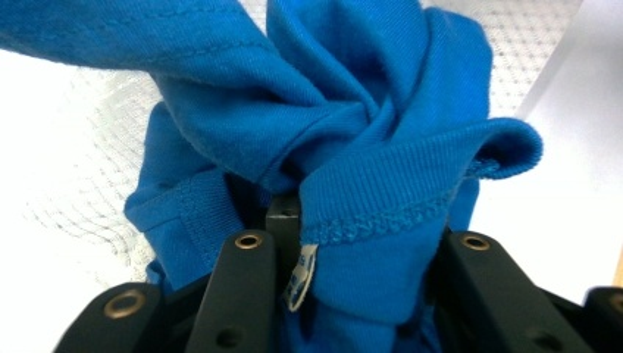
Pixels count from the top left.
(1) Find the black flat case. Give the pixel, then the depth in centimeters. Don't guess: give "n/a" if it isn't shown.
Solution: n/a
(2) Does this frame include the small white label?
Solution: Yes
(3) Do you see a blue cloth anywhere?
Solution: Yes
